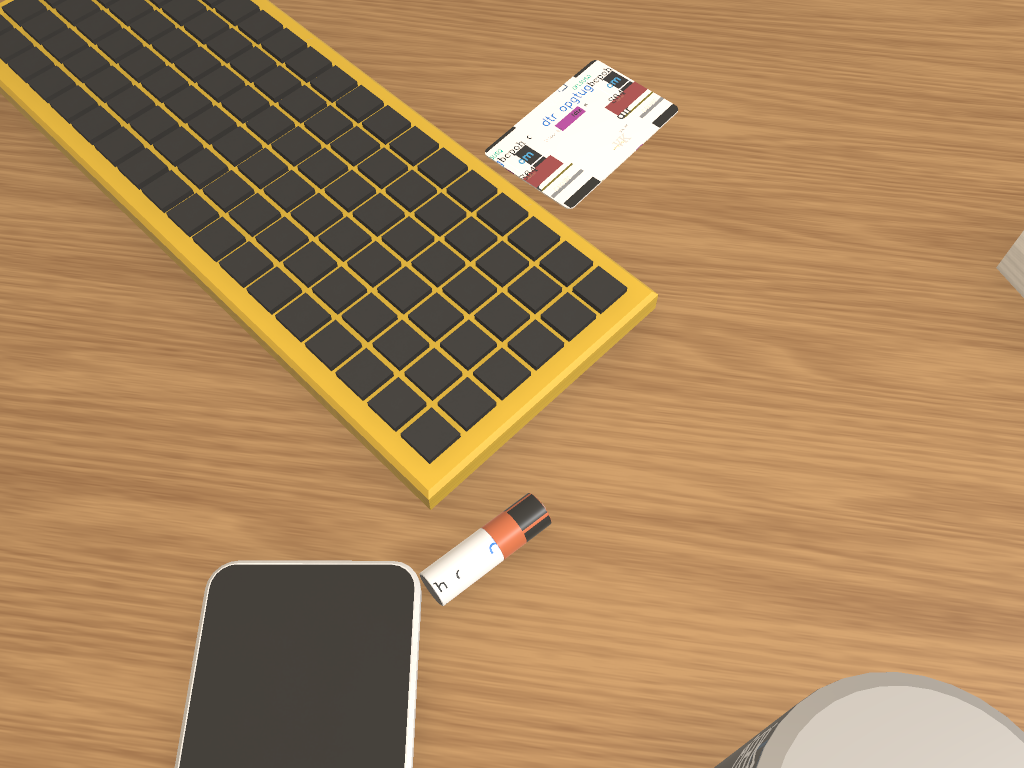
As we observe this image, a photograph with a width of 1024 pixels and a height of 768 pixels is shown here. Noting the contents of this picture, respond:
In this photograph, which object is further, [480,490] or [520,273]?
[520,273]

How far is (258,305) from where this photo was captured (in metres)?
0.38

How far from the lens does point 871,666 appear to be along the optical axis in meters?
0.33

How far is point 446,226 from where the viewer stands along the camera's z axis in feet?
1.31

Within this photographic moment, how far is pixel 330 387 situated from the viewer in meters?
0.36

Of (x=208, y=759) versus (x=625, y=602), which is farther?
(x=625, y=602)

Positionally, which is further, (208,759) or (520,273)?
(520,273)

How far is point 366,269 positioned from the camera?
15.32 inches

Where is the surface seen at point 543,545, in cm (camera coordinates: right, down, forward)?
(1.2, 6.0, 34.7)

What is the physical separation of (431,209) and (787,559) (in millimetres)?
205

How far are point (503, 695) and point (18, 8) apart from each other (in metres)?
0.41

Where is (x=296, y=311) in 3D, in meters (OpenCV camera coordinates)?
(-0.087, -0.029, 0.378)

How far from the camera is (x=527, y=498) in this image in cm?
34.2

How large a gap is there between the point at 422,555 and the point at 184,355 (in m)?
0.14

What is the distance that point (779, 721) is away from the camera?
217 millimetres

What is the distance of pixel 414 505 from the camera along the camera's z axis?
1.163 ft

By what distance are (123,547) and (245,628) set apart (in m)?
0.06
